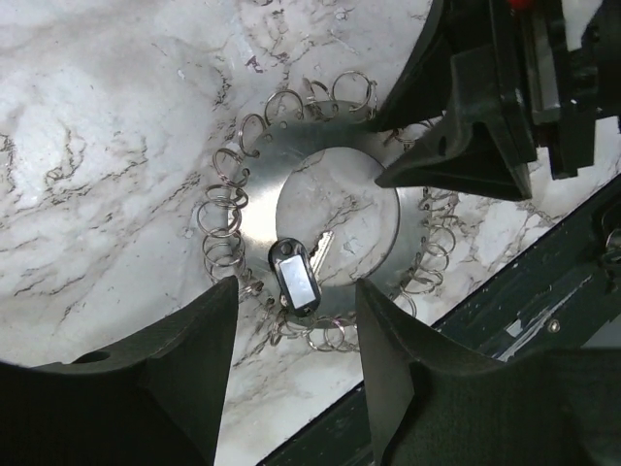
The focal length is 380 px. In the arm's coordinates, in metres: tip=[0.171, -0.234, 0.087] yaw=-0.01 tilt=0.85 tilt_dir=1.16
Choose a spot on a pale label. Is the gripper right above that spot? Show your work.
Pale label: pixel (293, 277)
Going straight down, the gripper lands at: (248, 257)
Error right in the image ≈ 0.025 m
Error up in the image ≈ -0.013 m
Image right, in the arm's axes = (cos(yaw), sin(yaw)) = (cos(-0.01), sin(-0.01)) = (1.000, -0.010)
Image up, in the arm's axes = (-sin(yaw), cos(yaw)) = (0.010, 1.000)
Move = error right × image right + error up × image up = 0.025 × (1.000, -0.010) + (-0.013) × (0.010, 1.000) = (0.025, -0.013) m
New position = tip + move = (0.171, -0.234) + (0.025, -0.013) = (0.196, -0.247) m
Length of the move = √(0.025² + (-0.013)²) = 0.028 m
Lined up (within 0.02 m)? 0.028 ≥ 0.02, so no
